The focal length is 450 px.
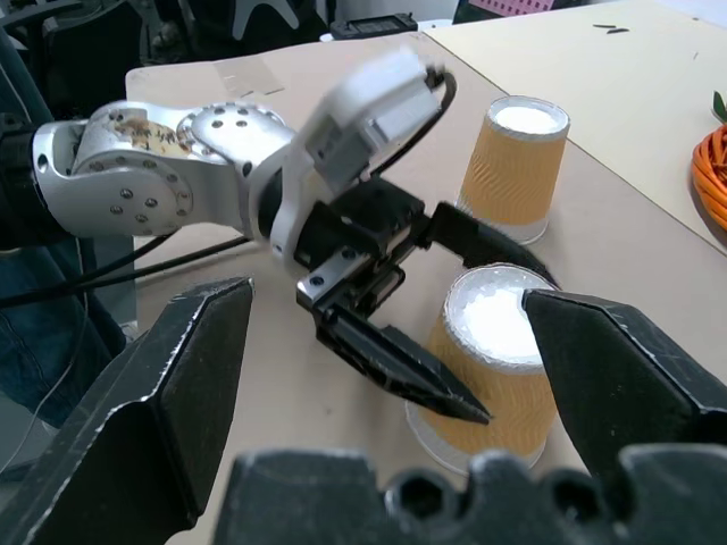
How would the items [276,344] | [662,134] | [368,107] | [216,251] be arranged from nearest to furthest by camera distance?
[368,107] < [276,344] < [216,251] < [662,134]

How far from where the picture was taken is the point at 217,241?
32.2 cm

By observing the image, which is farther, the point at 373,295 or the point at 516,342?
the point at 373,295

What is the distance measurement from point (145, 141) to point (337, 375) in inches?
6.06

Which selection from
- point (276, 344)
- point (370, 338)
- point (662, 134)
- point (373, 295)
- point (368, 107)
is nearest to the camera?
point (368, 107)

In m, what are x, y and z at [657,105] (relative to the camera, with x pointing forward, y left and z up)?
(0.472, -0.315, 0.174)

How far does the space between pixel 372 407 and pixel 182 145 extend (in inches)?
6.39

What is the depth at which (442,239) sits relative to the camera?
0.239m

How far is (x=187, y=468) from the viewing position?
0.211 ft

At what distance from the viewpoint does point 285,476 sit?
0.047 meters

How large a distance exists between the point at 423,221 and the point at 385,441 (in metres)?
0.111

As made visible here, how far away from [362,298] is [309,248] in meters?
0.034

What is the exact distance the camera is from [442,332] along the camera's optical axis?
182 mm

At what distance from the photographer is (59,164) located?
0.227 m

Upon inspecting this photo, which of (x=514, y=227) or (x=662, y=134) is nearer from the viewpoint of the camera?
(x=514, y=227)

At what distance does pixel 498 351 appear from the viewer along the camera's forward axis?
165mm

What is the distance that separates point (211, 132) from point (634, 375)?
21.0 centimetres

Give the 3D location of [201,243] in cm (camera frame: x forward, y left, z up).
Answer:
(32.0, 11.1, 1.9)

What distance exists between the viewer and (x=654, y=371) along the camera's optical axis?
65 millimetres

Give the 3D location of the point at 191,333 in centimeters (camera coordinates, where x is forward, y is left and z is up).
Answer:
(6.9, 2.5, -1.0)

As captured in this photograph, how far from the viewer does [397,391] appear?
17.7 centimetres

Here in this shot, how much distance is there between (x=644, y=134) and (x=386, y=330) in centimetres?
39.7

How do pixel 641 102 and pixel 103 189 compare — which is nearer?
pixel 103 189
